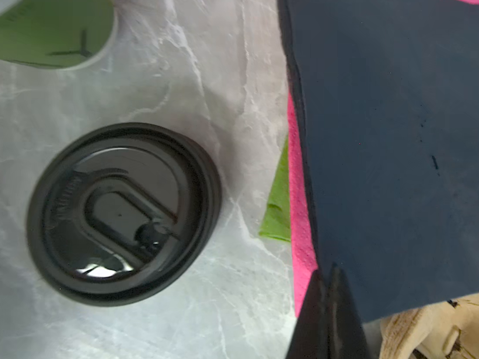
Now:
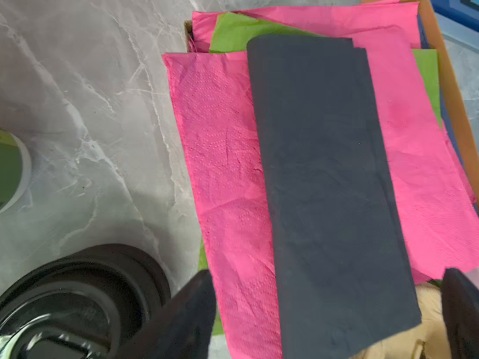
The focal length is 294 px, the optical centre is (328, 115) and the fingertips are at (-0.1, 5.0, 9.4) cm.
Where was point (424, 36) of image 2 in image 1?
out of view
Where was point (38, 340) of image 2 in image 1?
[109, 190]
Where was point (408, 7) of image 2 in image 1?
out of view
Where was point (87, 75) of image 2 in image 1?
out of view
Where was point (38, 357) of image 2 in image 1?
[106, 207]
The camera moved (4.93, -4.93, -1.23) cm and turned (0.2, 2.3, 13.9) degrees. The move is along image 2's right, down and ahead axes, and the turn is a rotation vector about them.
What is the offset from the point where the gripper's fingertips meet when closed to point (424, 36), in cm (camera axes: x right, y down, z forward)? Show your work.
In image 1: out of view, so can't triangulate
Estimated depth ≈ 27.7 cm
Right of the camera ≈ 9.1 cm
Down from the camera ≈ -6.9 cm
From the fingertips = (right, down, depth) − fingertips = (9.1, -6.9, 27.7) − (-0.1, 5.0, 9.4) = (9.2, -11.9, 18.3) cm
Between the fingers? no
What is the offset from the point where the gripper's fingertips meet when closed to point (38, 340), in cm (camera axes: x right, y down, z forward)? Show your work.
In image 1: (109, 190)
Lens distortion: small, but non-square pixels can throw off triangulation
Estimated depth ≈ 15.5 cm
Right of the camera ≈ -15.3 cm
Down from the camera ≈ 11.1 cm
From the fingertips = (right, down, depth) − fingertips = (-15.3, 11.1, 15.5) − (-0.1, 5.0, 9.4) = (-15.2, 6.1, 6.1) cm
Between the fingers? no
